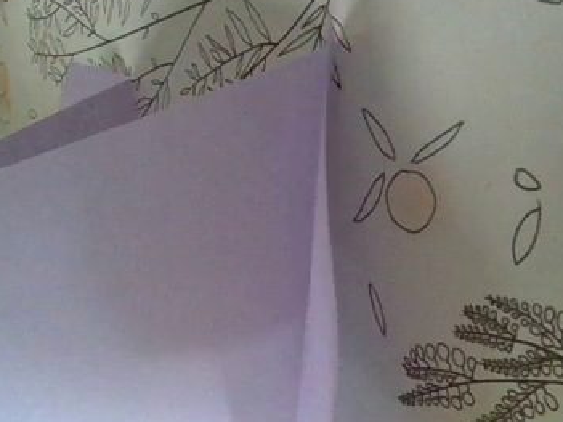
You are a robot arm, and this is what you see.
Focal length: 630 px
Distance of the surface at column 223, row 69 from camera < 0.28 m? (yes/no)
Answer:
Yes
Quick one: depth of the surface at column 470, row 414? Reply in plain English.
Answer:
Roughly 0.086 m from the viewpoint.
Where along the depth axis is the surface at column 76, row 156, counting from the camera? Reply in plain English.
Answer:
It's roughly 0.104 m from the lens.
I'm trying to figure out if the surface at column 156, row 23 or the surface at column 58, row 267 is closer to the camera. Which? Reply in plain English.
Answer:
It looks like the surface at column 58, row 267 is nearer.
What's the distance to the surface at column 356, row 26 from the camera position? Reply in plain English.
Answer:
It's 0.096 m away.
